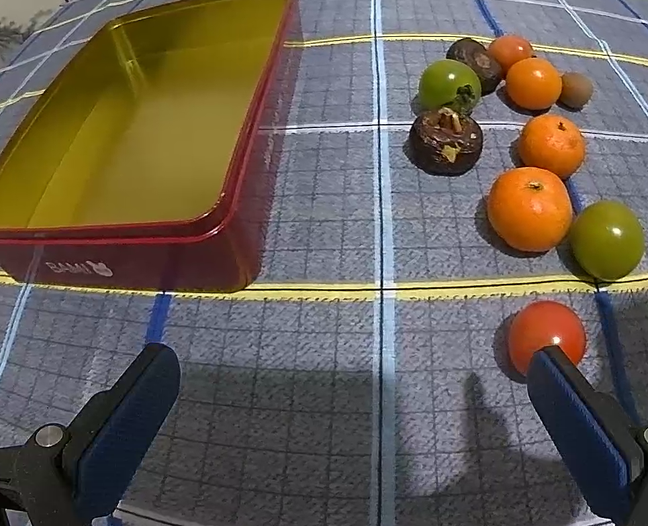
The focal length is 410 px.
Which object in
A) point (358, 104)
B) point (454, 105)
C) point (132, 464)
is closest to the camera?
point (132, 464)

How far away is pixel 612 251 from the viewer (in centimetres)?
14.4

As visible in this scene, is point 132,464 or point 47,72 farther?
point 47,72

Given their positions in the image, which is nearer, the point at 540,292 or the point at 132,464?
the point at 132,464

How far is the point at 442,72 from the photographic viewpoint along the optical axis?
20.8 cm

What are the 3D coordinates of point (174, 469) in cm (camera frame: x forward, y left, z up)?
(14.3, 6.0, -8.3)

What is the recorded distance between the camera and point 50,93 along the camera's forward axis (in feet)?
0.77

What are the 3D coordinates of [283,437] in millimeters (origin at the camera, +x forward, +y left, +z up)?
(149, 16, -67)

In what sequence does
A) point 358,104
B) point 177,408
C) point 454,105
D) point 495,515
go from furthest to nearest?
point 358,104
point 454,105
point 177,408
point 495,515

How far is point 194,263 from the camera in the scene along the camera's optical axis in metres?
0.17

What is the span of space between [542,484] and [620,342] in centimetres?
7.4

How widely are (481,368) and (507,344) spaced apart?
1.6cm

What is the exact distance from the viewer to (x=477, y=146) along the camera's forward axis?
0.641ft

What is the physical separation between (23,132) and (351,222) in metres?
0.23

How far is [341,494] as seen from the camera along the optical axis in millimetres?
132

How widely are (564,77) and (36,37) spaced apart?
0.70 metres

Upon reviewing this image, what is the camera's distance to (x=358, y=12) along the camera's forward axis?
0.32 metres

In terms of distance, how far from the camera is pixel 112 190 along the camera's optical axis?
0.764 ft

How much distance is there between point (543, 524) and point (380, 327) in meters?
0.10

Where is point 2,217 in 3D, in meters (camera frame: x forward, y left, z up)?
(0.199, 0.202, 0.022)

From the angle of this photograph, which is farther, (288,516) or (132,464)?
(288,516)

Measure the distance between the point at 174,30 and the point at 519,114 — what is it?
27.8 centimetres

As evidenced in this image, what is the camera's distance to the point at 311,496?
13.3 centimetres
